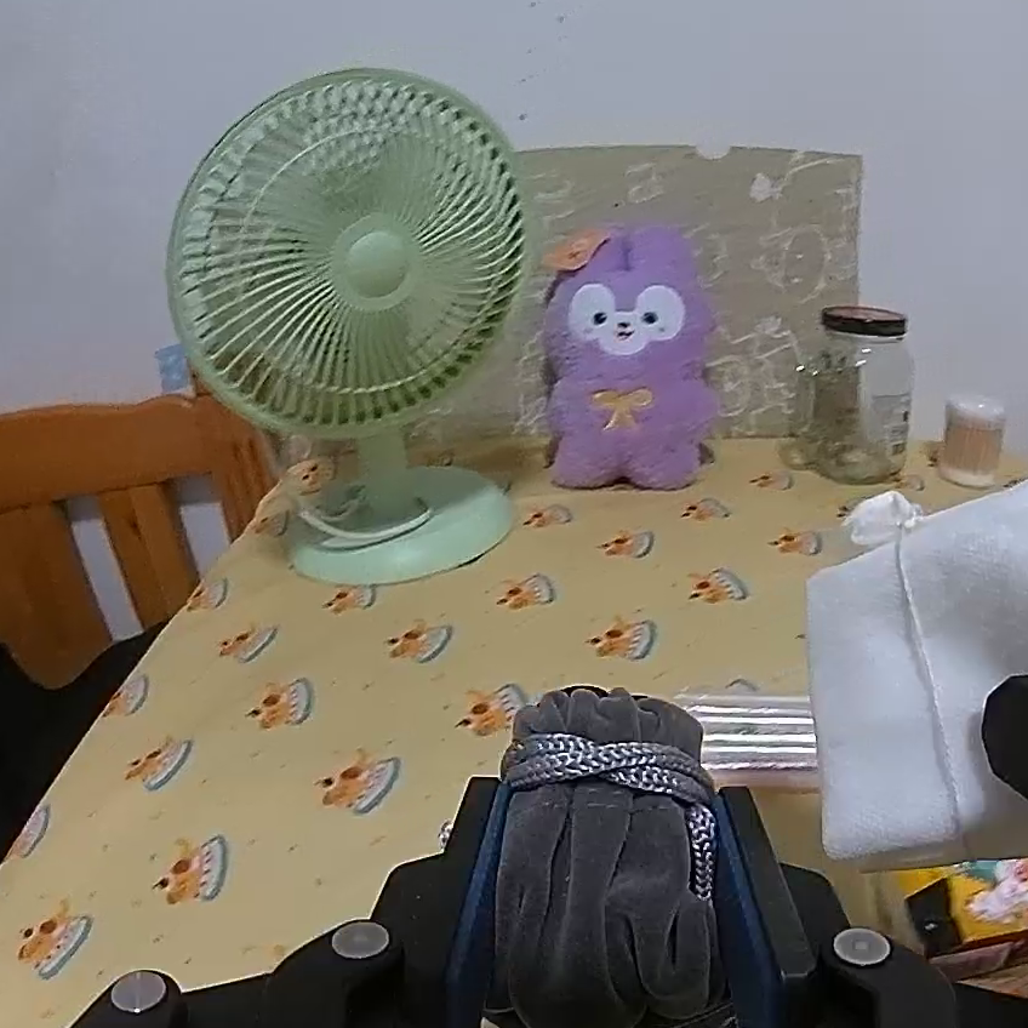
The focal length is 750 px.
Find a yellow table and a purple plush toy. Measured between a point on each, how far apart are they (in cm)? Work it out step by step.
Yellow table: pixel (350, 681), depth ~ 39.6 cm
Purple plush toy: pixel (623, 360), depth ~ 56.4 cm
Difference across the image ~ 28.2 cm
Depth difference = 56.4 - 39.6 = 16.8 cm
Straight-line distance = sqrt(difference across the image**2 + depth difference**2) = sqrt(28.2**2 + 16.8**2) = 32.8 cm
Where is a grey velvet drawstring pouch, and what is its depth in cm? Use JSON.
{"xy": [600, 889], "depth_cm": 10.1}
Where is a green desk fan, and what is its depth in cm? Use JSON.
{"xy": [350, 307], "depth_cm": 35.9}
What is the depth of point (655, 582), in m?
0.473
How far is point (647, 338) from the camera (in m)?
0.563
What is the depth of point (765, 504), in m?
0.569
